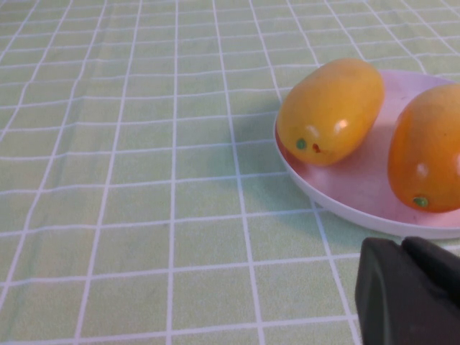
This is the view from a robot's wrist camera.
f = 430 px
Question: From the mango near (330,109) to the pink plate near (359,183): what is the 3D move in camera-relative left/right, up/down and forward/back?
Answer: right 1 inch, down 2 inches, forward 1 inch

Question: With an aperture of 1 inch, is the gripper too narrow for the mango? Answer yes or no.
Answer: yes

